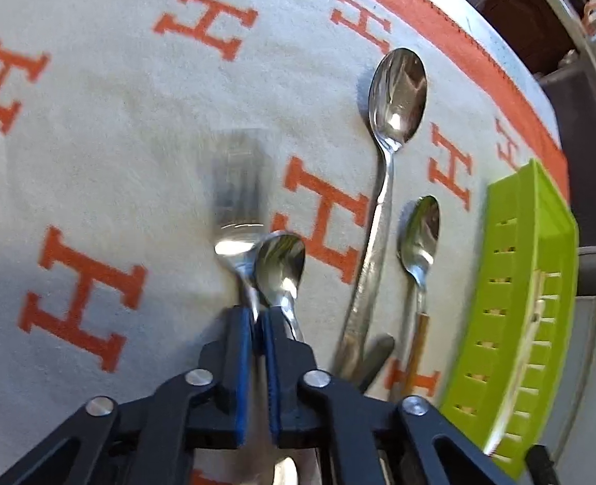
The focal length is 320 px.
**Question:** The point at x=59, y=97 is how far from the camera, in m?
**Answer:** Close to 0.099 metres.

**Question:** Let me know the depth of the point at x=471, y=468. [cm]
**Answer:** Approximately 5.1 centimetres.

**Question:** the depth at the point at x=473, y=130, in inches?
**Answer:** 8.3 inches.

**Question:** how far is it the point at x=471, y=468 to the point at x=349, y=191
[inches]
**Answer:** I'd say 5.0 inches.

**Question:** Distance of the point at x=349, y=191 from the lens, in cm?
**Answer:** That's 15.3 centimetres.

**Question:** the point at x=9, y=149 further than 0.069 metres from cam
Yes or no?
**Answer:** yes

